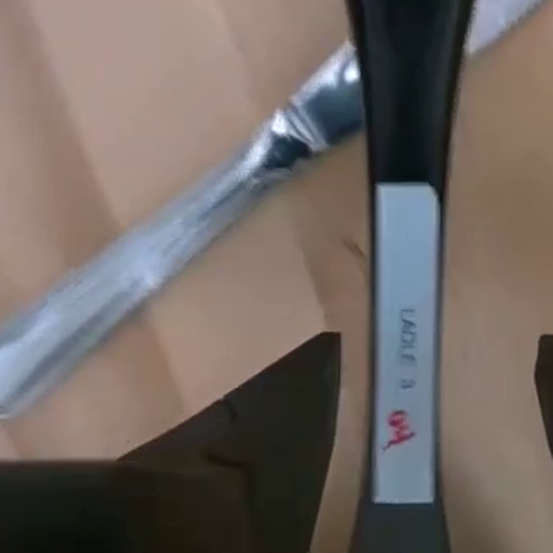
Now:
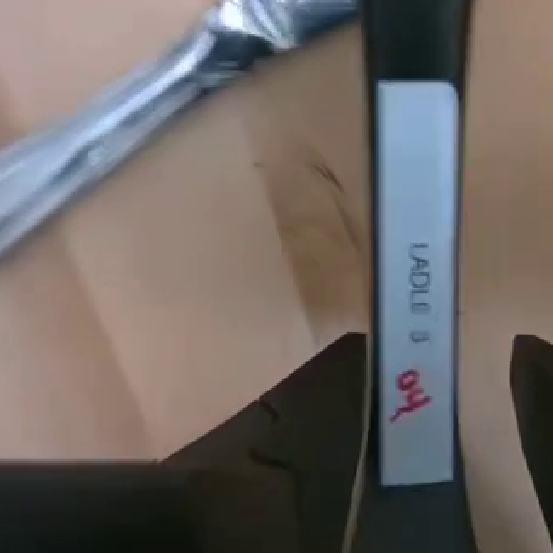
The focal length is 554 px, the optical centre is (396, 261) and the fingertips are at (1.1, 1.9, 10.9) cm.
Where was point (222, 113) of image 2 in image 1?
[272, 203]
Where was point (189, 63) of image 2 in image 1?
[248, 166]
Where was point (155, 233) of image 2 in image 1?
[221, 308]
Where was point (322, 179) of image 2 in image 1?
[350, 252]
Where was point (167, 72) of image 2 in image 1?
[231, 174]
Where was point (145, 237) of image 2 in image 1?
[213, 312]
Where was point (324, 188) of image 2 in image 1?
[351, 259]
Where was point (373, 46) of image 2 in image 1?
[373, 156]
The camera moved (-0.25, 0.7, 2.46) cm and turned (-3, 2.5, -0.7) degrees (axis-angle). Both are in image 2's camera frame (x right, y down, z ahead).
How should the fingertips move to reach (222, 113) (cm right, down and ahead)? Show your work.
In image 1: (272, 203)
Lens distortion: small
Corrected for the turn = (272, 203) rotated by (3, -2.5, 0.7) degrees = (246, 171)
Parallax in y = 171 - 113 = 58 px
Pixels from centre = 171 - 261 = -90 px
Depth = (focal length · move down - pixels from centre · move ahead) / parallax = (554 · 0.7 - (-90) · 2.46) / 58 = (387.8 - (-221.4)) / 58 = 609.2 / 58 = 10.5 cm
Right of the camera = (x - centre x) · depth / focal length = (222 - 396) · 10.5 / 554 = -3.3 cm
Down from the camera = (y - centre y) · depth / focal length = (113 - 261) · 10.5 / 554 = -2.8 cm
Offset = (right, down, depth) - fingertips = (-3.3, -2.8, 10.5) - (1.1, 1.9, 10.9) = (-4.4, -4.7, -0.4) cm
Between the fingers? no
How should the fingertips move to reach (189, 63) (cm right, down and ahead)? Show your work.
In image 1: (248, 166)
Lens distortion: small
Corrected for the turn = (248, 166) rotated by (3, -2.5, 0.7) degrees = (221, 132)
Parallax in y = 132 - 63 = 69 px
Pixels from centre = 132 - 261 = -129 px
Depth = (focal length · move down - pixels from centre · move ahead) / parallax = (554 · 0.7 - (-129) · 2.46) / 69 = (387.8 - (-317.34)) / 69 = 705.14 / 69 = 10.2 cm
Right of the camera = (x - centre x) · depth / focal length = (189 - 396) · 10.2 / 554 = -3.8 cm
Down from the camera = (y - centre y) · depth / focal length = (63 - 261) · 10.2 / 554 = -3.6 cm
Offset = (right, down, depth) - fingertips = (-3.8, -3.6, 10.2) - (1.1, 1.9, 10.9) = (-4.9, -5.5, -0.7) cm
Between the fingers? no
